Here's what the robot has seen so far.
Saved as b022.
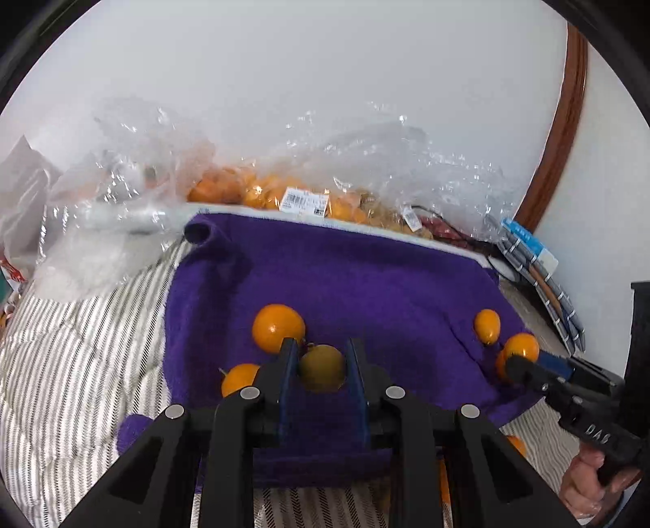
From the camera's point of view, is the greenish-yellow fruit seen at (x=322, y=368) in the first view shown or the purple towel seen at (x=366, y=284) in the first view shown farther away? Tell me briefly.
I think the purple towel.

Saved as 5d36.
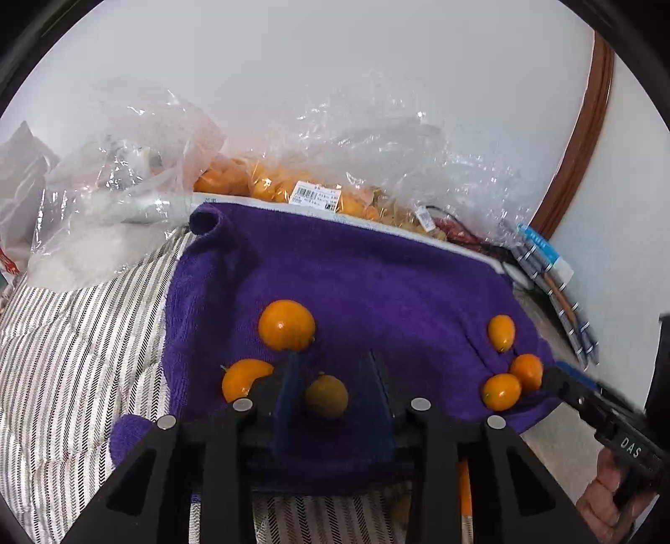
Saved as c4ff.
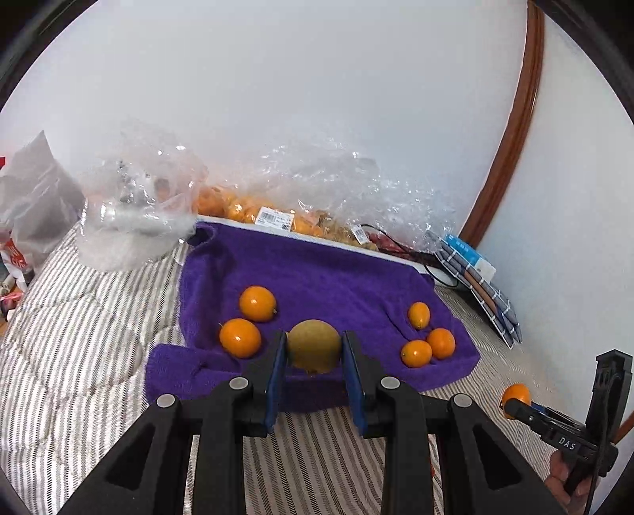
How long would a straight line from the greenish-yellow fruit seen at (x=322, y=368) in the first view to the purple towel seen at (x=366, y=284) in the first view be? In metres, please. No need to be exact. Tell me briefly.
It comes to 0.15 metres.

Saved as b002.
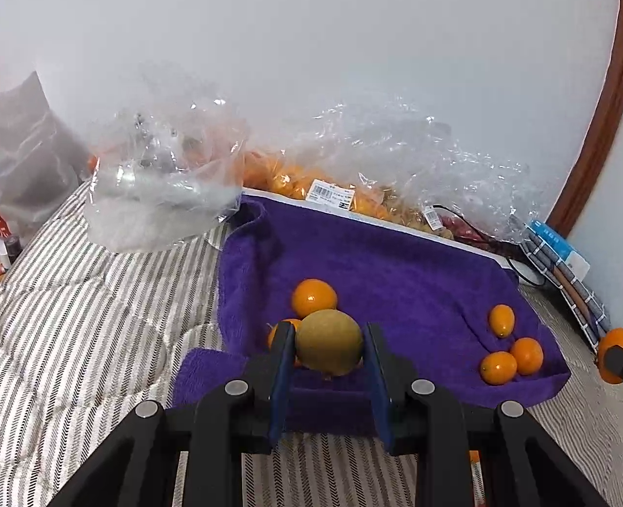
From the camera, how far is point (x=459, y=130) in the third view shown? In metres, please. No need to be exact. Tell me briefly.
Around 0.48 metres.

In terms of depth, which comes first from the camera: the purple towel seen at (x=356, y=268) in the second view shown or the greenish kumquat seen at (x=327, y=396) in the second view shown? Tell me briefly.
That's the greenish kumquat.

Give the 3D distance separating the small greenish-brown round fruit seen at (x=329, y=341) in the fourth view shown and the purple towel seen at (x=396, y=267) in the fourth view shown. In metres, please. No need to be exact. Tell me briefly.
Roughly 0.24 metres.

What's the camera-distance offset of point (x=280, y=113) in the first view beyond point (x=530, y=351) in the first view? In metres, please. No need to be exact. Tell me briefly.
Point (x=280, y=113) in the first view is 0.16 metres farther back.

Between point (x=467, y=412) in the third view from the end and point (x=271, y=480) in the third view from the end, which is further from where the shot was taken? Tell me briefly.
point (x=467, y=412) in the third view from the end

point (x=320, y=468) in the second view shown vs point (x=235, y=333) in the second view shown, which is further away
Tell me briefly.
My answer is point (x=235, y=333) in the second view shown.

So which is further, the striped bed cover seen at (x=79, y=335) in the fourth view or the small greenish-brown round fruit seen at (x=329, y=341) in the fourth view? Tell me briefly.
The striped bed cover is further.

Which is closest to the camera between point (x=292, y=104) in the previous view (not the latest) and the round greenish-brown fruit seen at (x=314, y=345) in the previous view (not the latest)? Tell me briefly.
I'd say the round greenish-brown fruit seen at (x=314, y=345) in the previous view (not the latest).

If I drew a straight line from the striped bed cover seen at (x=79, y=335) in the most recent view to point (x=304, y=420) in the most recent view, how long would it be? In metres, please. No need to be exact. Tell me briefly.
0.16 metres

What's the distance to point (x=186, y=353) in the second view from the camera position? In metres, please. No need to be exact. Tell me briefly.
Around 0.11 metres.

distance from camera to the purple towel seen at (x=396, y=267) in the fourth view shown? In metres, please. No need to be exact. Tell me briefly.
Approximately 0.33 metres.

